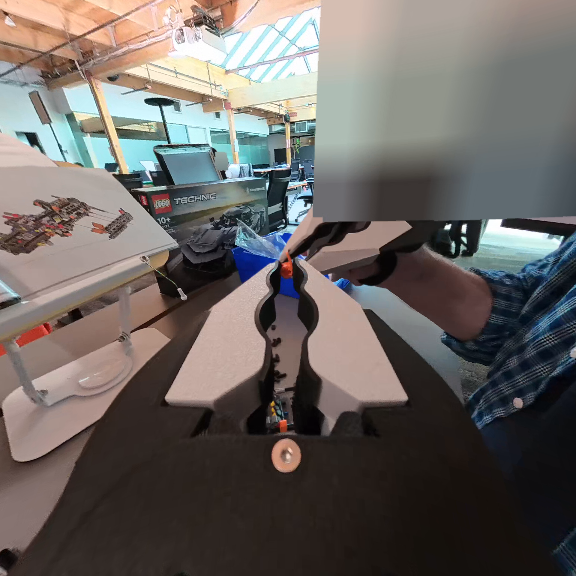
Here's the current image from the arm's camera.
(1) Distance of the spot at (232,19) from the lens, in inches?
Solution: 144.2 in.
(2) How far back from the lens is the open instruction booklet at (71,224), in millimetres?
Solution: 345 mm.
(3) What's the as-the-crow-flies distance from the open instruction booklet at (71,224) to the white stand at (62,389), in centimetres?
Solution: 25.1 cm.
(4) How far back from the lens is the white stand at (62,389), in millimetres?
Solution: 371 mm.
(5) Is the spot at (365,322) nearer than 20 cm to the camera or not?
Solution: Yes.
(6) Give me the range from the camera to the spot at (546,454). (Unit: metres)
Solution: 0.190 m.
